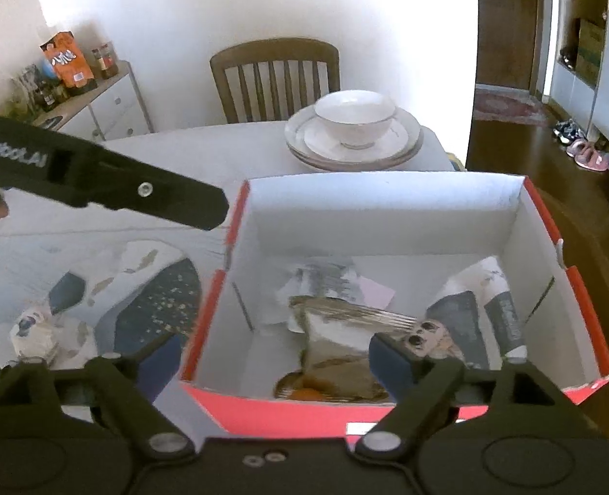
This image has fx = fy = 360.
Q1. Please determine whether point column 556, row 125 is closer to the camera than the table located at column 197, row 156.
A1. no

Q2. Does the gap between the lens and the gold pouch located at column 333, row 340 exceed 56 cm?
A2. no

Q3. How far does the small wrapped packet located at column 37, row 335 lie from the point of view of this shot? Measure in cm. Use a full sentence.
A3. The camera sees the small wrapped packet located at column 37, row 335 at a depth of 30.8 cm.

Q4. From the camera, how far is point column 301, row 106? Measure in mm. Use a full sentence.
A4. The range from the camera to point column 301, row 106 is 1206 mm.

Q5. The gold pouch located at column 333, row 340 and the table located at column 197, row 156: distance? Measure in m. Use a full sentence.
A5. A string stretched from the gold pouch located at column 333, row 340 to the table located at column 197, row 156 would measure 0.457 m.

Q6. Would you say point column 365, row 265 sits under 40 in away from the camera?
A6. yes

